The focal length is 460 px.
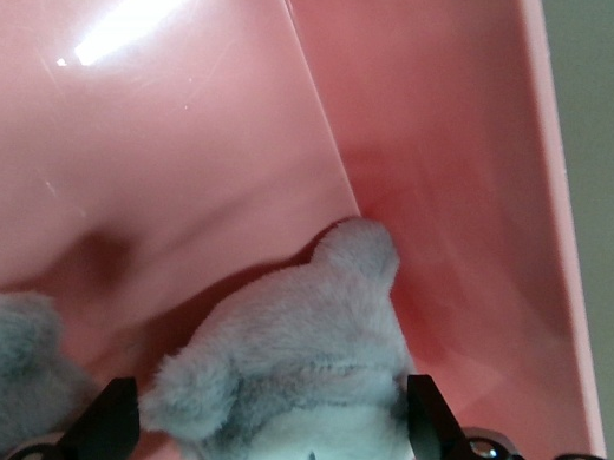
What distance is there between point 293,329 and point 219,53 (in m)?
0.09

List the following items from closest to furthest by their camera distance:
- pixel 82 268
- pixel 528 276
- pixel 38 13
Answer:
pixel 528 276
pixel 38 13
pixel 82 268

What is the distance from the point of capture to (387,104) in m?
0.13

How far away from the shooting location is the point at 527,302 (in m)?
0.12

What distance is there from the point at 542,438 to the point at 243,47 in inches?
6.29

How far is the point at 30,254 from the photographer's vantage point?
15.3cm

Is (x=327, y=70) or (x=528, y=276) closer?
(x=528, y=276)

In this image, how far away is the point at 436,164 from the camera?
0.401ft

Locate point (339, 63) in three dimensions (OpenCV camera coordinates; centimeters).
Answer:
(1.0, -5.2, 14.1)

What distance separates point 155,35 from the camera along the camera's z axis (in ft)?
0.47

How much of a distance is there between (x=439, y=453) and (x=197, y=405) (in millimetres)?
65

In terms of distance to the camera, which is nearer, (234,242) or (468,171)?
(468,171)

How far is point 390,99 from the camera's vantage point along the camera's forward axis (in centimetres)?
12.6

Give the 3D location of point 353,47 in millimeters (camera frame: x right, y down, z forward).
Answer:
(13, -52, 129)

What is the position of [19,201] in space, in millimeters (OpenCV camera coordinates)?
(-94, -9, 147)

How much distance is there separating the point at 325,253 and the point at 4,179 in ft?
0.36

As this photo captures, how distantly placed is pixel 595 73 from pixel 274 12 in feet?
0.50

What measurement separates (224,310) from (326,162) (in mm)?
69

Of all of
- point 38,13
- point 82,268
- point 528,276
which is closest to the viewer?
point 528,276

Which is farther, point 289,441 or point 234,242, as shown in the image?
point 234,242

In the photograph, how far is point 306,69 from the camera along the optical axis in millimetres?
163

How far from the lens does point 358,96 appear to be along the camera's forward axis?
14.1 centimetres

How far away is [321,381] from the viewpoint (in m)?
0.13
